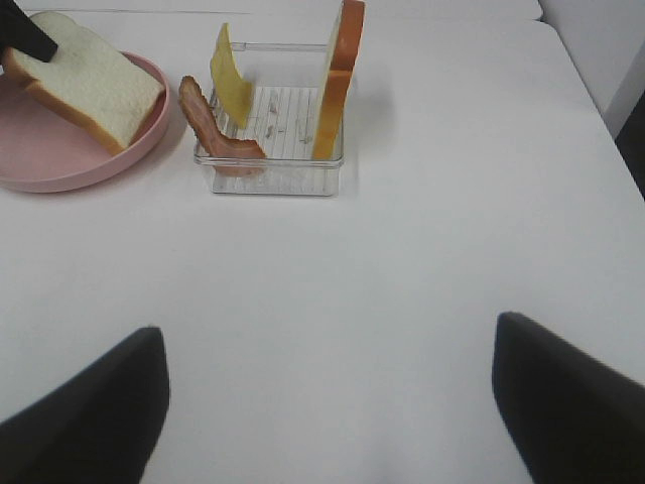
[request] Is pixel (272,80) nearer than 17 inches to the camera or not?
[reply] no
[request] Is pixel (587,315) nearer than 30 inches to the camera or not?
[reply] yes
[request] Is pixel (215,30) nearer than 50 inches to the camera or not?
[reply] yes
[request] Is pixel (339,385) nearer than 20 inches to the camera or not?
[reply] yes
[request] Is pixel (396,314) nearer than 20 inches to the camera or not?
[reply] yes
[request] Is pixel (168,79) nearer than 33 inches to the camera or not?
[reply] yes
